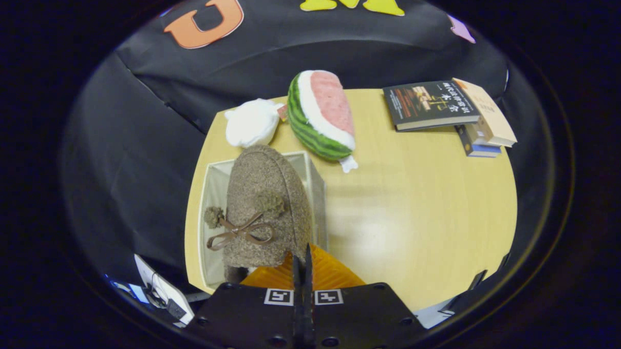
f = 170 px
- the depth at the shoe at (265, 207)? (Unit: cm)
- 11.7 cm
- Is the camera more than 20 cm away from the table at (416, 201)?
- Yes
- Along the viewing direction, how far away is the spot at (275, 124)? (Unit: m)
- 0.413 m
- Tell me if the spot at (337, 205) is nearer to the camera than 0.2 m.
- No
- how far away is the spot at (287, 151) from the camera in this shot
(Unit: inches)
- 17.2 in
